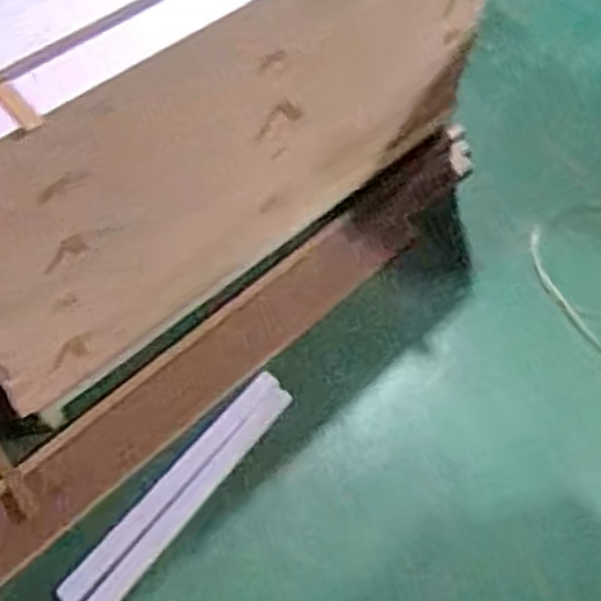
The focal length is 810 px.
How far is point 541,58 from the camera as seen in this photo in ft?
7.656

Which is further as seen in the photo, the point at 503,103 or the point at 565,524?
the point at 503,103

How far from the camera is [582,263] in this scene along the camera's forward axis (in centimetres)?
205.5

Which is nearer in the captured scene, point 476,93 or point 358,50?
point 358,50

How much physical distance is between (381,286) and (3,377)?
968 millimetres

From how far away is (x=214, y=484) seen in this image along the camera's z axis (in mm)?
1679

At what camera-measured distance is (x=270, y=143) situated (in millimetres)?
1504

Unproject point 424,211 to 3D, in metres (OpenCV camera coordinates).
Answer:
(0.323, -0.238, 2.136)

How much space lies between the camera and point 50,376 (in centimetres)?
152.1

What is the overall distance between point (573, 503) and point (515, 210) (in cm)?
71.5

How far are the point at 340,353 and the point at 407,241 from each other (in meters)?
0.370

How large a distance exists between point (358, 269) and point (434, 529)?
25.56 inches

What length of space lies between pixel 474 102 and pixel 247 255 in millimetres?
879

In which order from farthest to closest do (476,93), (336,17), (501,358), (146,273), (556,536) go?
(476,93)
(501,358)
(556,536)
(146,273)
(336,17)

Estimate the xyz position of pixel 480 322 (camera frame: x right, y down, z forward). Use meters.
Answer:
(0.428, 0.043, 2.002)

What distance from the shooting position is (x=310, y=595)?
1592mm

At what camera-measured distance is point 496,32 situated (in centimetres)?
235.8

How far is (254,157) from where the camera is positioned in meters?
1.515

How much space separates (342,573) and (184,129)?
87.9cm

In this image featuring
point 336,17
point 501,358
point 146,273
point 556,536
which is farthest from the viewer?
point 501,358

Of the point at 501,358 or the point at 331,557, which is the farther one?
the point at 501,358

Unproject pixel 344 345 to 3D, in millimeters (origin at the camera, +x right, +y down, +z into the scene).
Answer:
(101, 98, 1966)

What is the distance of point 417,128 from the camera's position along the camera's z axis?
2048 millimetres
